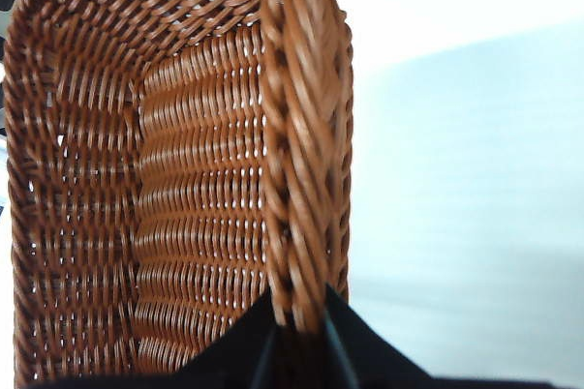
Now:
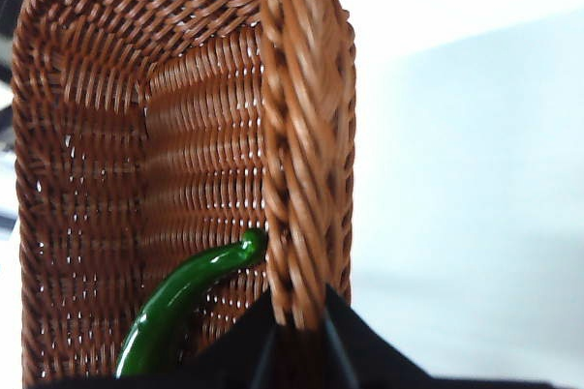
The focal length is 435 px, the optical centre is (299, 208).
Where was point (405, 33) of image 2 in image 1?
[420, 17]
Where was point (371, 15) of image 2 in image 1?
[384, 0]
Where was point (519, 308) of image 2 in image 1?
[543, 311]
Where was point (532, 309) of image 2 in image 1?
[557, 312]
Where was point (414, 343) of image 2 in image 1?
[423, 346]
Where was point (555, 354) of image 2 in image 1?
[582, 363]
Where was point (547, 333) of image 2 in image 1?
[574, 339]
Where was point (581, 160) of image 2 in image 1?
out of view
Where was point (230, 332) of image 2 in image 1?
on the gripper
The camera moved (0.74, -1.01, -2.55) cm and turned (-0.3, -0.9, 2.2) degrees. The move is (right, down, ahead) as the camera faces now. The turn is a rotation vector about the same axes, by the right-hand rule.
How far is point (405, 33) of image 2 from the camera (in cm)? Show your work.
In image 1: (420, 17)
Lens distortion: small
Corrected for the turn = (420, 17) rotated by (0.3, 0.9, -2.2) degrees = (420, 9)
Disparity in y = 9 - 33 = -24 px
Pixels from centre = 9 - 208 = -199 px
Depth = (focal length * move down - pixels from centre * move ahead) / disparity = (435 * (-1.01) - (-199) * (-2.55)) / (-24) = (-439.35 - 507.45) / (-24) = -946.8 / (-24) = 39.4 cm
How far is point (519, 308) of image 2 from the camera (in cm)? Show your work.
In image 1: (543, 311)
Lens distortion: small
Corrected for the turn = (543, 311) rotated by (0.3, 0.9, -2.2) degrees = (556, 300)
Disparity in x = 556 - 519 = 37 px
Pixels from centre = 556 - 299 = 257 px
Depth = (focal length * move right - pixels from centre * move ahead) / disparity = (435 * 0.74 - 257 * (-2.55)) / 37 = (321.9 - (-655.35)) / 37 = 977.25 / 37 = 26.4 cm
